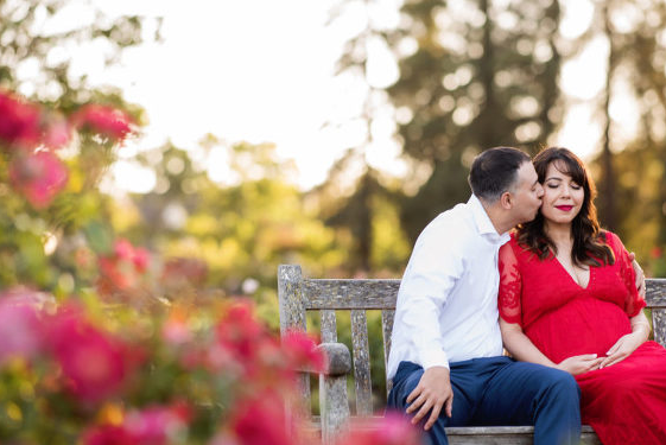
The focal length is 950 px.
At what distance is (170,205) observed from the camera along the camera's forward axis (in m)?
56.9

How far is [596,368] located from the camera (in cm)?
391

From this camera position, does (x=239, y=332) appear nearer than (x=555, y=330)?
Yes

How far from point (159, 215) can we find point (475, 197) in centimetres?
5298

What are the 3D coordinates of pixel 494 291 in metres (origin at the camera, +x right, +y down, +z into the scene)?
(0.70, 0.30, 4.07)

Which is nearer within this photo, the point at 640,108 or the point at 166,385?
the point at 166,385

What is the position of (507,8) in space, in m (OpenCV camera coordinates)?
(4.73, -5.80, 25.60)

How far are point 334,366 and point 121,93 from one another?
17.4ft

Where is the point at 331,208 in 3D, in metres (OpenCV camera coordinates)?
(-0.03, -0.37, 24.87)

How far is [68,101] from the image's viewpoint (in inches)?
296

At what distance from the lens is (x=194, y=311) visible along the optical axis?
2372mm

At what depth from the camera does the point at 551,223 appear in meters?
4.36

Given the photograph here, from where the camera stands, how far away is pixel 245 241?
34.0 m

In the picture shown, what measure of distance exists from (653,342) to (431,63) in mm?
22623

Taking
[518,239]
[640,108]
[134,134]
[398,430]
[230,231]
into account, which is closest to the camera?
[398,430]

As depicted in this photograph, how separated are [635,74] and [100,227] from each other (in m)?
22.2

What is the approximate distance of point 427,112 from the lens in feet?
88.1

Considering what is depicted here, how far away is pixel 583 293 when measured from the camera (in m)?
4.15

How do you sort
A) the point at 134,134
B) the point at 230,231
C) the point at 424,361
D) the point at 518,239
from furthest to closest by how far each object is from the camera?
the point at 230,231, the point at 518,239, the point at 424,361, the point at 134,134

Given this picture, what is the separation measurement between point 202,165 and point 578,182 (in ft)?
124

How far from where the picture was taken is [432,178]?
2575 centimetres

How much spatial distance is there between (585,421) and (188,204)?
177 feet

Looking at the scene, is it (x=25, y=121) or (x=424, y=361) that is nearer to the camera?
(x=25, y=121)
